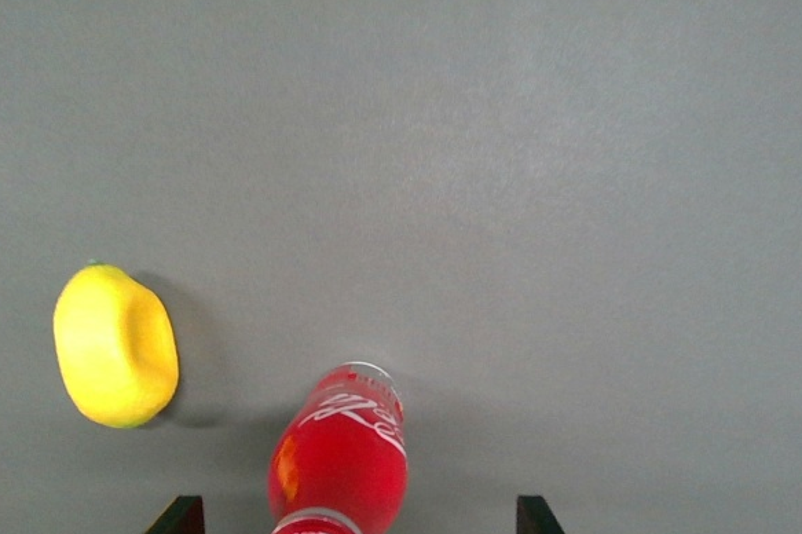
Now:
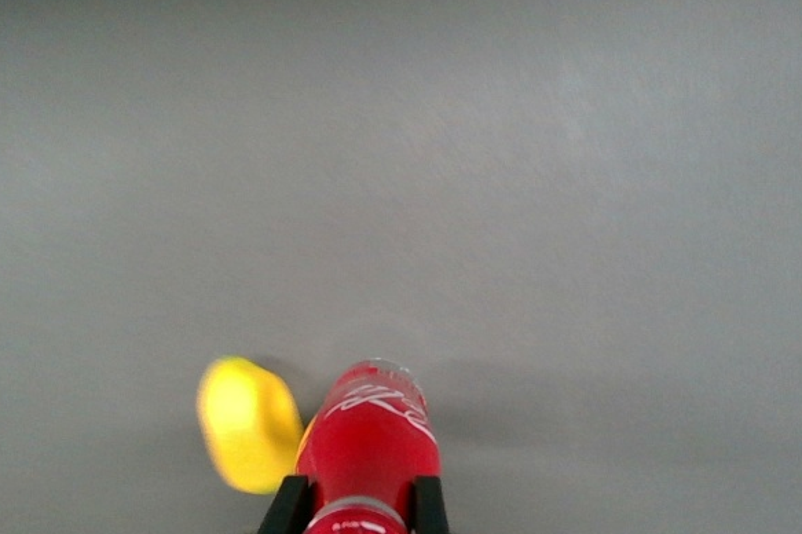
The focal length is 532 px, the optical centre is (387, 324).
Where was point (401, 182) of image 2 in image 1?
[326, 88]
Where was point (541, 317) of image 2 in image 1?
[468, 261]
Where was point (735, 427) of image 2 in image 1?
[663, 406]
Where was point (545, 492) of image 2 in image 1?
[453, 459]
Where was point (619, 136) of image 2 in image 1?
[574, 70]
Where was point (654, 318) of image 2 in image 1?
[590, 277]
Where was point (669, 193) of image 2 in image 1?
[620, 140]
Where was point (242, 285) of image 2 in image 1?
[129, 186]
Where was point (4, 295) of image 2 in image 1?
out of view
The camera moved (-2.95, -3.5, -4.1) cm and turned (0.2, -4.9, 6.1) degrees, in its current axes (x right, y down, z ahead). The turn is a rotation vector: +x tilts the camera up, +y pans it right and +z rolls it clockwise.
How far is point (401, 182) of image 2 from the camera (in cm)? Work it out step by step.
Same point in image 1: (326, 88)
Lens distortion: small
Without the rotation = (326, 88) rotated by (-0.2, 4.9, -6.1) degrees = (347, 97)
Parallax in y = 97 - 182 = -85 px
Pixels from centre = 97 - 324 = -227 px
Depth = (focal length * move down - pixels from centre * move ahead) / parallax = (532 * (-3.5) - (-227) * (-4.1)) / (-85) = (-1862 - 930.7) / (-85) = -2792.7 / (-85) = 32.9 cm
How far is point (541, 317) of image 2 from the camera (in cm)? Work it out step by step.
Same point in image 1: (468, 261)
Lens distortion: small
Without the rotation = (468, 261) rotated by (-0.2, 4.9, -6.1) degrees = (508, 251)
Parallax in y = 251 - 317 = -66 px
Pixels from centre = 251 - 324 = -73 px
Depth = (focal length * move down - pixels from centre * move ahead) / parallax = (532 * (-3.5) - (-73) * (-4.1)) / (-66) = (-1862 - 299.3) / (-66) = -2161.3 / (-66) = 32.7 cm
